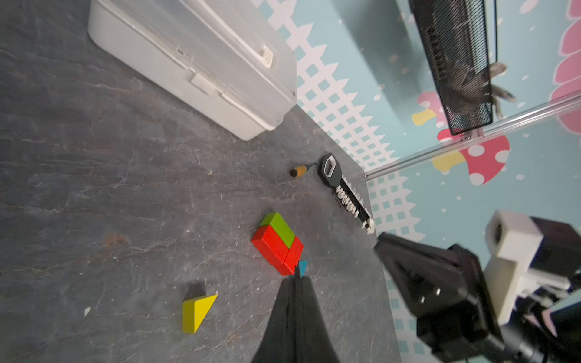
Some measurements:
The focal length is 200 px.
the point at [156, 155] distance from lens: 26.8 centimeters
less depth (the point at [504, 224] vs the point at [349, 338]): the point at [504, 224]
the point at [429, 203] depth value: 81.6 centimeters
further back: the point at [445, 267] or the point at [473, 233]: the point at [473, 233]
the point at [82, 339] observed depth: 17.4 centimeters
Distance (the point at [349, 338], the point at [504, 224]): 42.1 centimeters
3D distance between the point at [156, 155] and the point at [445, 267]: 35.7 centimeters
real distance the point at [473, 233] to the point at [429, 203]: 16.1 centimeters
